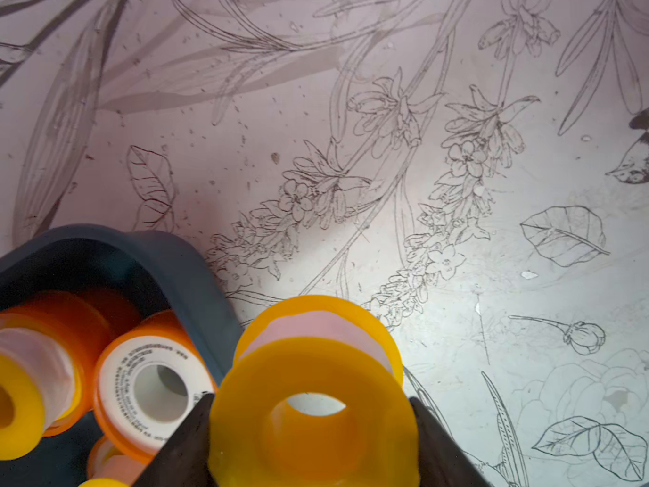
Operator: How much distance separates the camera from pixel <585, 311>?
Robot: 19.3 cm.
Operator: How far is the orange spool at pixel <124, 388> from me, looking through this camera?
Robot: 16.6 cm.
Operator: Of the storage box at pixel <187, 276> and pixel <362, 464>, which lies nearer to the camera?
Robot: Pixel <362, 464>.
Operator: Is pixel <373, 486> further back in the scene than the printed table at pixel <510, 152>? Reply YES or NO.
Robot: NO.
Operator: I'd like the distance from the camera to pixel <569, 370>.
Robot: 19.9 cm.
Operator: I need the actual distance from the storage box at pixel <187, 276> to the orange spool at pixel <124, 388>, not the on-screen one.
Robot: 6.6 cm.
